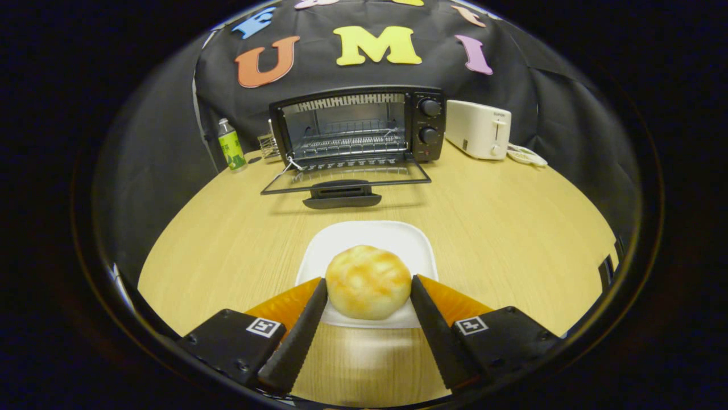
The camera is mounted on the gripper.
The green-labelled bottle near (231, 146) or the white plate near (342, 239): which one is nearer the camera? the white plate
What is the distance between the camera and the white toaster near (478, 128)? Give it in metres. 0.338 metres
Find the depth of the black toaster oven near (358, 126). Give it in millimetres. 489 millimetres
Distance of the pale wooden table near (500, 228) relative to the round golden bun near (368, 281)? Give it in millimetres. 202 millimetres
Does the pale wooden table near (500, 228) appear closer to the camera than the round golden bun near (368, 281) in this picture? nope
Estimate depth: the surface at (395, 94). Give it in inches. 10.3 inches
